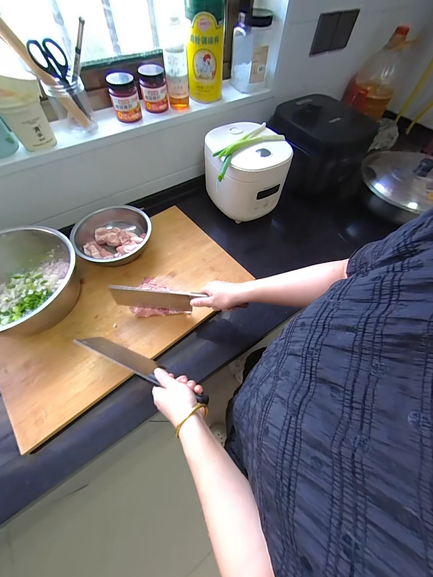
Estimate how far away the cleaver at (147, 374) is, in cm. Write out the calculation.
Edges: (85, 338), (208, 404)
True size ≈ 27.3 cm
Apparent size = √((208 − 85)² + (404 − 338)²) = 140 px
Focal length ≈ 220 px
Distance from the camera = focal length × true size / apparent size = 220 × 27.3 / 140 = 42.9 cm
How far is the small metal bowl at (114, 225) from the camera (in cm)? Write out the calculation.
Edges: (69, 236), (150, 236)
True size ≈ 22.7 cm
Apparent size = 150 − 69 = 81 px
Distance from the camera = focal length × true size / apparent size = 220 × 22.7 / 81 = 61.7 cm
